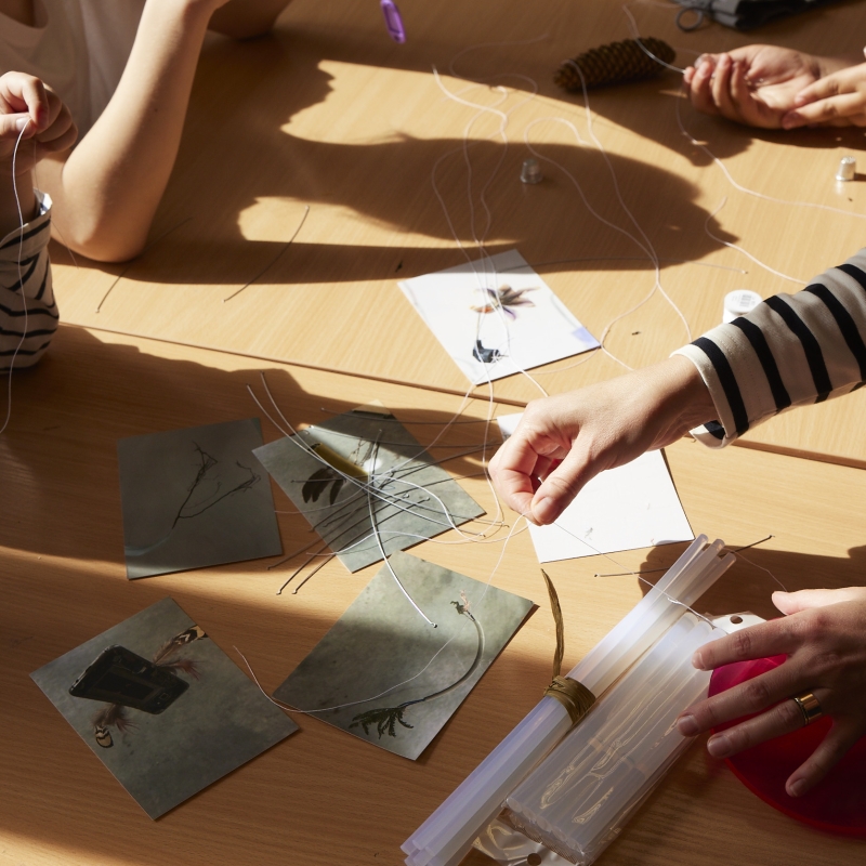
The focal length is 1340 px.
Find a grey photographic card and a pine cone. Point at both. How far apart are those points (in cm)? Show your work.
Grey photographic card: pixel (162, 707), depth ≈ 64.9 cm
Pine cone: pixel (615, 64), depth ≈ 105.7 cm
Difference in the image plane ≈ 50.5 cm
Depth difference = 105.7 − 64.9 = 40.8 cm
Total distance = √(difference in the image plane² + depth difference²) = √(50.5² + 40.8²) = 64.9 cm
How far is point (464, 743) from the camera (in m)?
0.630
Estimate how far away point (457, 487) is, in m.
0.744
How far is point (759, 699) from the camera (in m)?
0.607
